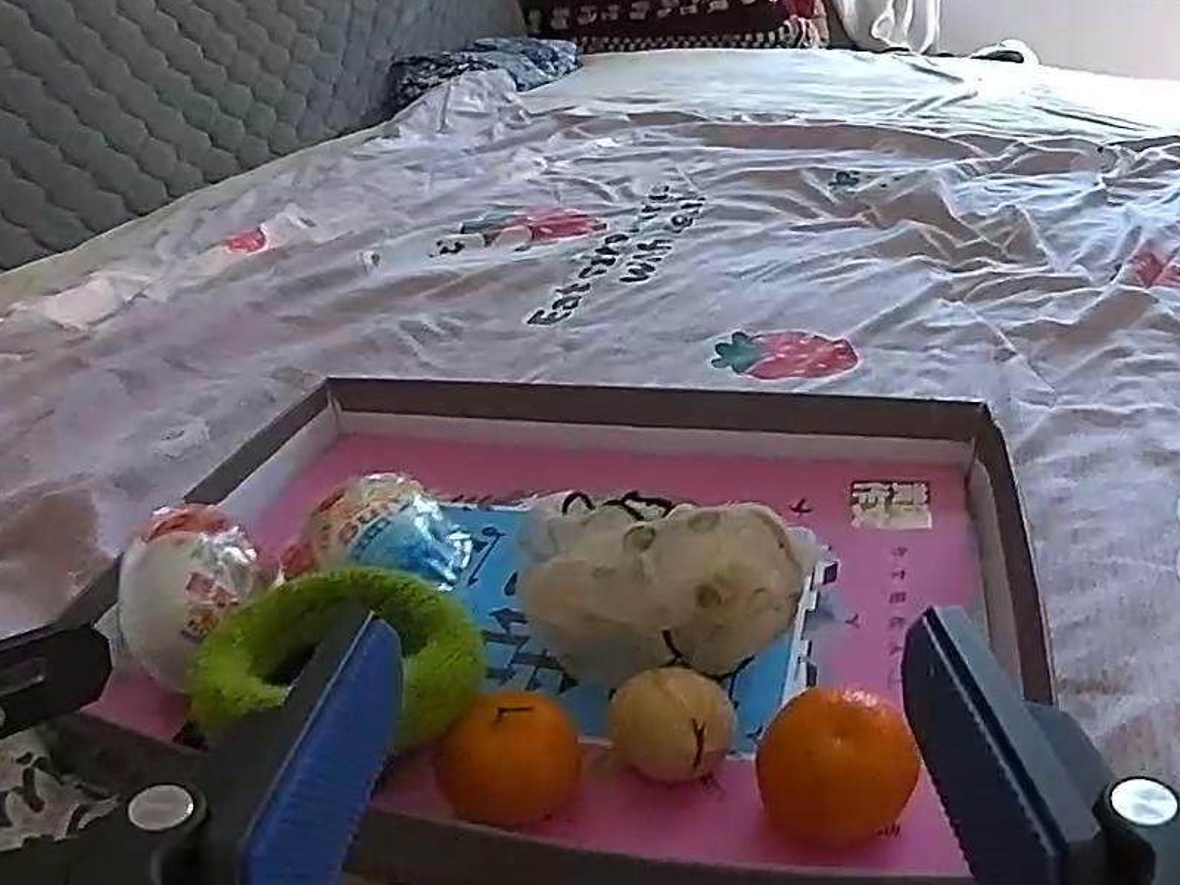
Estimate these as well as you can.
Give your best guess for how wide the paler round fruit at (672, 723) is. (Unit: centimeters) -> Around 3.2 centimeters
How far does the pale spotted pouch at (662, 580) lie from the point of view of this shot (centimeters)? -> Around 23.6 centimeters
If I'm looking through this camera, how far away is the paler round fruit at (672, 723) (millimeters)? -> Around 215 millimeters
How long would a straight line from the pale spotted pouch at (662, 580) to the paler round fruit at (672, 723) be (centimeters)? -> Around 3.9 centimeters
